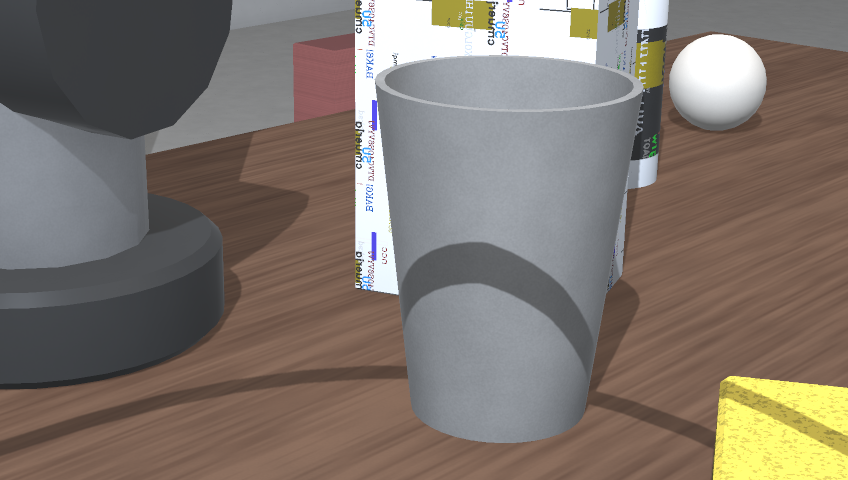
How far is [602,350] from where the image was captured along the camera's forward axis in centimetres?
51.7

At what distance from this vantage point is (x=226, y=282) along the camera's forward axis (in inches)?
22.80

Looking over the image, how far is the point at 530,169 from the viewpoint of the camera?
1.328 feet

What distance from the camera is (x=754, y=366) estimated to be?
505mm

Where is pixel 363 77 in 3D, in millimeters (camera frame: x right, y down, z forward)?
(-23, -63, 544)

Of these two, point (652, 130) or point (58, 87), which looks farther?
point (652, 130)

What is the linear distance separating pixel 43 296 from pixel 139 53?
0.287 feet

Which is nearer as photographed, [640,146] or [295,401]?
[295,401]

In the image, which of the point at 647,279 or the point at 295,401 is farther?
the point at 647,279

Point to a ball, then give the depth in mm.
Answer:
(717, 82), 805 mm

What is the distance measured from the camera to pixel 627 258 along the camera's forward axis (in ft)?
2.018

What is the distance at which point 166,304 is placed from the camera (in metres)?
0.491

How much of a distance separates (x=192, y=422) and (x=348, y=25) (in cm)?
430.9

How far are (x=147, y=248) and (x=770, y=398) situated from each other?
23.1 centimetres

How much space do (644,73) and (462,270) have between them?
31.0 cm

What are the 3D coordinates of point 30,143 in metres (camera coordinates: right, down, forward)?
(-0.134, -0.033, 0.475)

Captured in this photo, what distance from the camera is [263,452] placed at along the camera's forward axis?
0.436 metres

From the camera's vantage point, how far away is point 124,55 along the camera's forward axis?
46.6 centimetres
